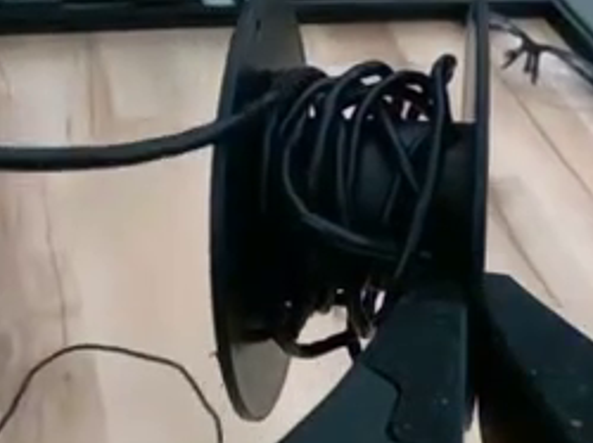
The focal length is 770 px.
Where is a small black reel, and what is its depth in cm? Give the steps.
Position in the image: (307, 233)
Edge pixels: (211, 202), (484, 209)
Size in the image = √((484 − 211)² + (209 − 202)²) = 273 px
Actual size ≈ 4.0 cm
Depth = focal length × actual size ÷ size in the image = 770 × 4.0 ÷ 273 = 11.3 cm
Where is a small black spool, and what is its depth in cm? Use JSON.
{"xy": [269, 275], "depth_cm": 12.3}
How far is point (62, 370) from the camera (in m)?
0.36
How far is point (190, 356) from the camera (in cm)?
38.6
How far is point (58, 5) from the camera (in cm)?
52.6
